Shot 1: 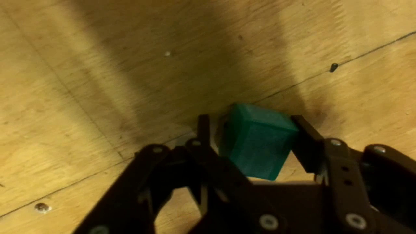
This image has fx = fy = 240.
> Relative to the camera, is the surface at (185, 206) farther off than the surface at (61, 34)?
yes
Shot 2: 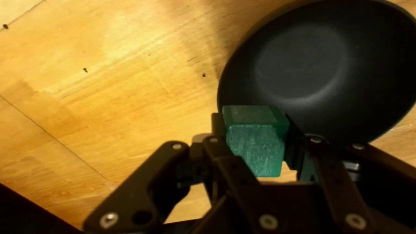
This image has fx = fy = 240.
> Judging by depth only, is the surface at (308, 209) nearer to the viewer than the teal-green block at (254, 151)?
yes
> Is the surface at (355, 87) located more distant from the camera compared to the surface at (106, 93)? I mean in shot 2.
no
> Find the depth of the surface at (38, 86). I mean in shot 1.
13.8cm.
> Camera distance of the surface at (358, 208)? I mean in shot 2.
Around 7.2cm.
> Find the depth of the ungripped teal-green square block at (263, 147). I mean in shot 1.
Approximately 14.2cm.
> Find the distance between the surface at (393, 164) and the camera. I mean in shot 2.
Looks like 10.6cm.
